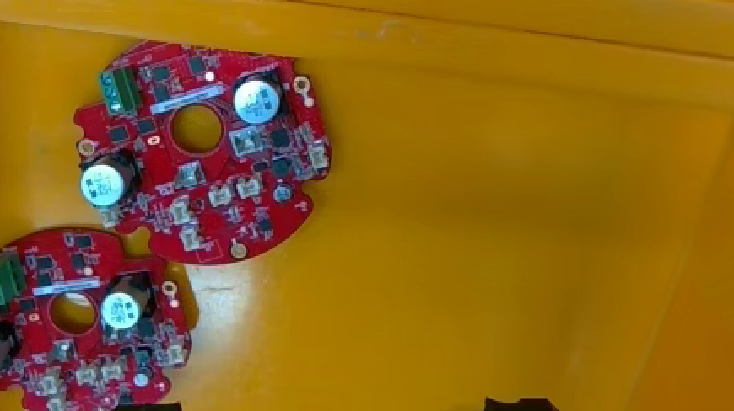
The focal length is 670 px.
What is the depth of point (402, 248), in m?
0.277
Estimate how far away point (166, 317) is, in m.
0.275
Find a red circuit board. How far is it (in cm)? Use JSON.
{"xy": [51, 371], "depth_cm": 27.8}
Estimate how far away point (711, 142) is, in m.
0.264
